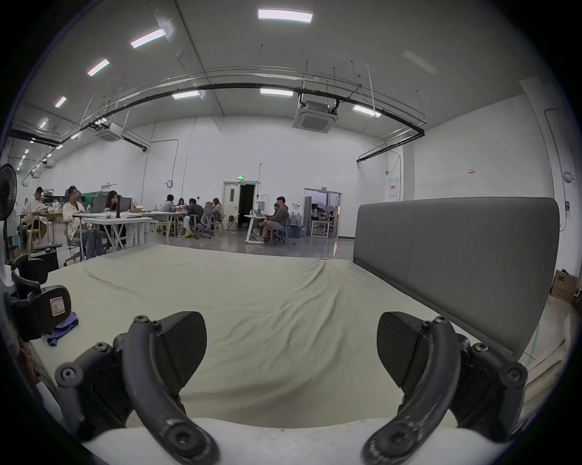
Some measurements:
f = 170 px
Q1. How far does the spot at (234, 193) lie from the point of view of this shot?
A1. 6.99m

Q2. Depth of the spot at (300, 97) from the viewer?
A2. 3.26m

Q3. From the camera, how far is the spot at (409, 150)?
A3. 6.31m

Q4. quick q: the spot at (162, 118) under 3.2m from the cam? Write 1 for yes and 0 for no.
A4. 0

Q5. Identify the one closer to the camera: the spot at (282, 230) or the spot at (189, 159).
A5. the spot at (282, 230)

